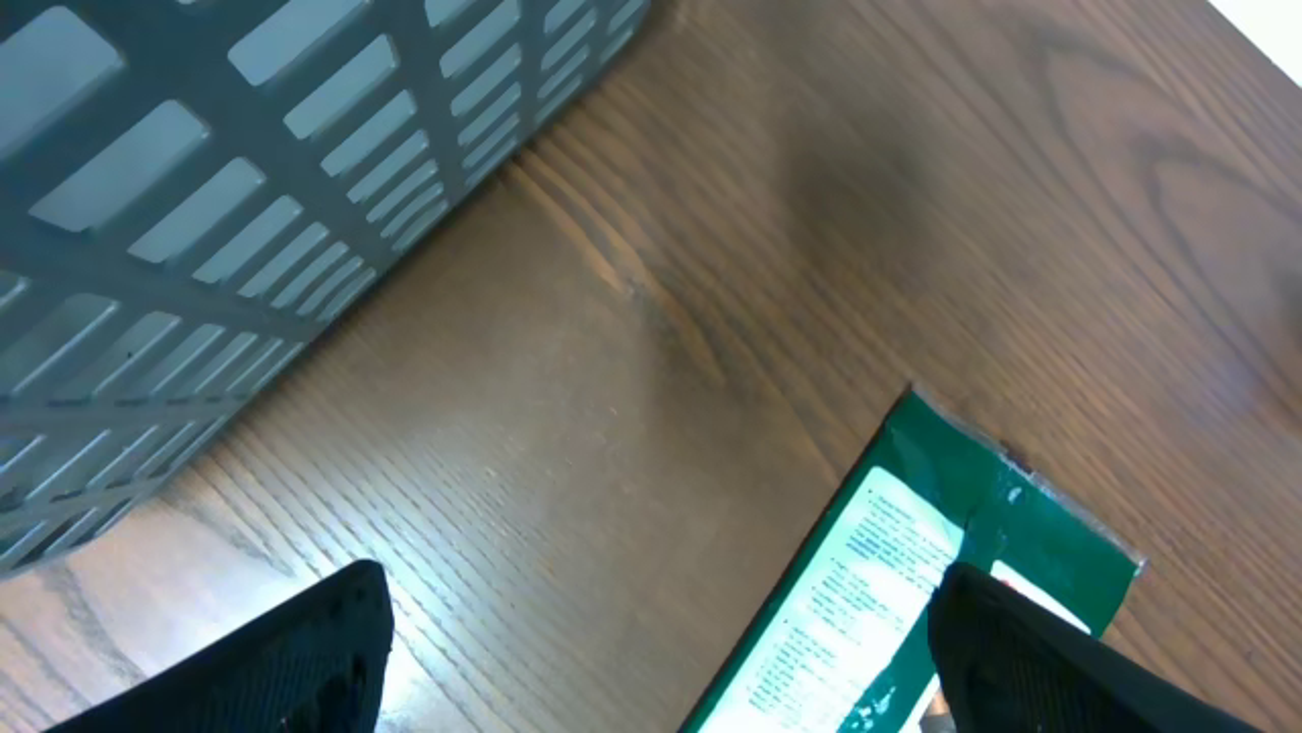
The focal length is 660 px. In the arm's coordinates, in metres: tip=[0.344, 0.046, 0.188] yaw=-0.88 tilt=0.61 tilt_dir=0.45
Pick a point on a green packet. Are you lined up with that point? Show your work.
Green packet: pixel (896, 560)
Going straight down, the gripper lands at: (580, 503)
Offset right in the picture ≈ 0.139 m
Offset up in the picture ≈ -0.024 m
Picture right, in the arm's axes = (cos(yaw), sin(yaw)) = (cos(-0.88), sin(-0.88)) = (0.637, -0.771)
Picture up, in the arm's axes = (-sin(yaw), cos(yaw)) = (0.771, 0.637)
Move = offset right × picture right + offset up × picture up = 0.139 × (0.637, -0.771) + (-0.024) × (0.771, 0.637) = (0.070, -0.122) m
Target = tip + move = (0.344, 0.046) + (0.070, -0.122) = (0.414, -0.076) m
Distance to move = √(0.070² + (-0.122)²) = 0.141 m
Lined up (within 0.02 m)? 0.141 ≥ 0.02, so no
